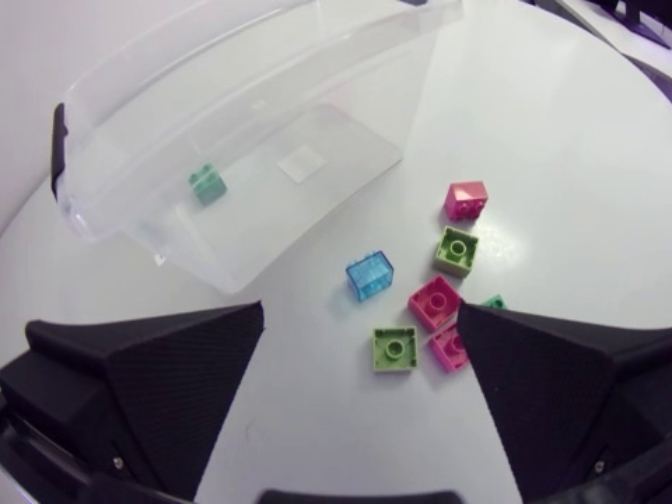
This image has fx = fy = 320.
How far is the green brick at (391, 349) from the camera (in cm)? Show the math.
Actual size ≈ 3.2 cm
Endpoints: (373, 350), (417, 348)
Size in the image = √((417 - 373)² + (350 - 348)²) = 44 px
Distance = focal length × actual size / size in the image = 320 × 3.2 / 44 = 23.3 cm
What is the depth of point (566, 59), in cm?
46.4
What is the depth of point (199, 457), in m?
0.058
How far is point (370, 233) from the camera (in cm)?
28.5
